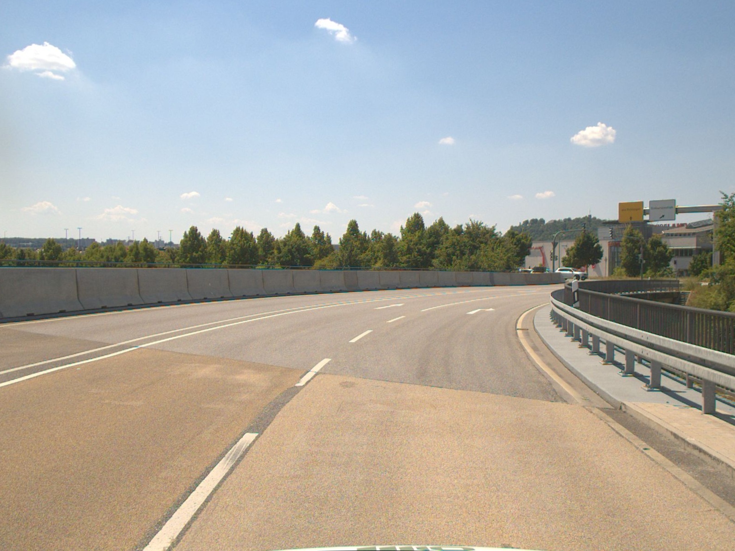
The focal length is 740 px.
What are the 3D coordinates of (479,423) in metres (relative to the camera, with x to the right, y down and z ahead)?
(1.17, 1.48, 7.75)

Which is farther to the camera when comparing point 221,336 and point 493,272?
point 493,272

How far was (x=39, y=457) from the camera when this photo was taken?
19.5 feet

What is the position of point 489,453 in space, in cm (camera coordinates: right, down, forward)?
(106, 148, 644)

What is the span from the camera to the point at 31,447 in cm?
624

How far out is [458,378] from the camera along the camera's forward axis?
11.0m

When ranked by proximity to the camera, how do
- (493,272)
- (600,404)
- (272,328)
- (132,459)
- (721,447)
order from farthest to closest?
(493,272) → (272,328) → (600,404) → (721,447) → (132,459)

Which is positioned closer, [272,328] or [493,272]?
[272,328]

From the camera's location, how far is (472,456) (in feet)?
20.9

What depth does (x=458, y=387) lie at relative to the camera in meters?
10.2

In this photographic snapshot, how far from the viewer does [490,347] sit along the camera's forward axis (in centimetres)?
1562

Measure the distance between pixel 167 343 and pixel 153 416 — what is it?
6858 millimetres

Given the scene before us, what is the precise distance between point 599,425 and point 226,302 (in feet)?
74.2

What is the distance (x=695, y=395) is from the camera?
9117 millimetres

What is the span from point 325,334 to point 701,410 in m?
10.5

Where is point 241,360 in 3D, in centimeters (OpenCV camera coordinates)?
(-207, 133, 1220)

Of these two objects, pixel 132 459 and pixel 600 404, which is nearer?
pixel 132 459

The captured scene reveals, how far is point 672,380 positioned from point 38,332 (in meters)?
12.2

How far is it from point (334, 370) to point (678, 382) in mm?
5041

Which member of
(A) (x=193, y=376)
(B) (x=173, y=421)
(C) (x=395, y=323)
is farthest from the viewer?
(C) (x=395, y=323)

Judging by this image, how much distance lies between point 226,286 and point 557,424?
24097 millimetres

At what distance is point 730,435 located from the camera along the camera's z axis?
6856mm

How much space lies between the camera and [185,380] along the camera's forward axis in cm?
1011
